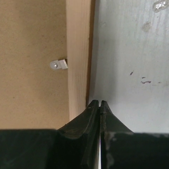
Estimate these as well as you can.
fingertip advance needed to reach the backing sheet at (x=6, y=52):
0.020 metres
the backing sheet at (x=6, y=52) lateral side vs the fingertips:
left
